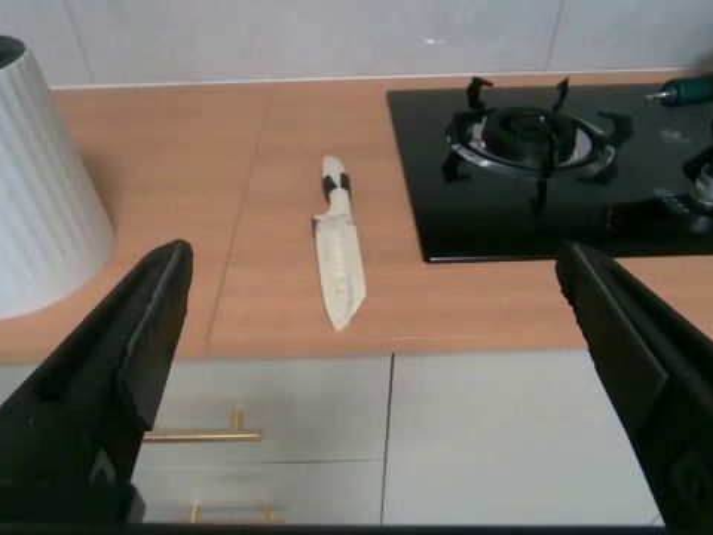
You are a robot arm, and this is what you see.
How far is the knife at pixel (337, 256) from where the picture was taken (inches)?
18.2 in.
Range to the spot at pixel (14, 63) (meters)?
0.348 m.
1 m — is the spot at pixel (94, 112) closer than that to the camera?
Yes.
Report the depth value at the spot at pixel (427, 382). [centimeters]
45.7 cm.
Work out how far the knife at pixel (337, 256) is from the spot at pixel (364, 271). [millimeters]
29 mm.
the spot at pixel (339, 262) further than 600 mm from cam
No.
